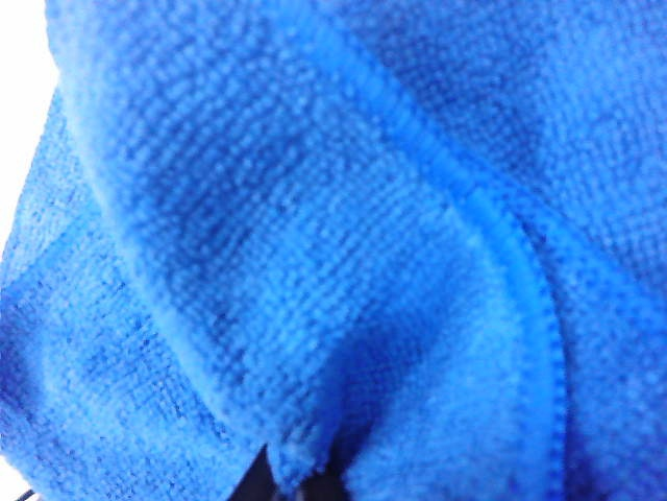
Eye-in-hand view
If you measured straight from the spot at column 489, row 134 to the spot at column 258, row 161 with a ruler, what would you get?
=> ~0.040 metres
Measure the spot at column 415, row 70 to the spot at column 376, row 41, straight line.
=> ~0.008 metres
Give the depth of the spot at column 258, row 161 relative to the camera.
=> ~0.081 metres
